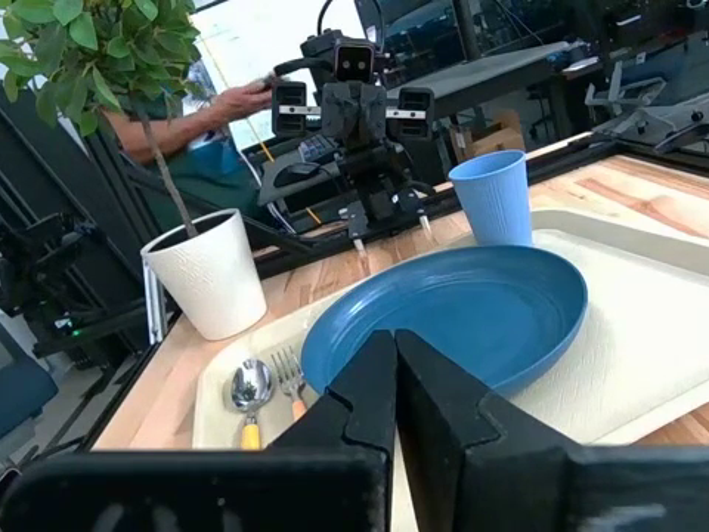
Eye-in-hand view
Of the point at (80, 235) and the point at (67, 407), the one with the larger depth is the point at (67, 407).
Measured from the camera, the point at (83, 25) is 0.413 m away.
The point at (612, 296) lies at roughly 0.414 m from the camera.
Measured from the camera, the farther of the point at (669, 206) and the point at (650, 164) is the point at (650, 164).
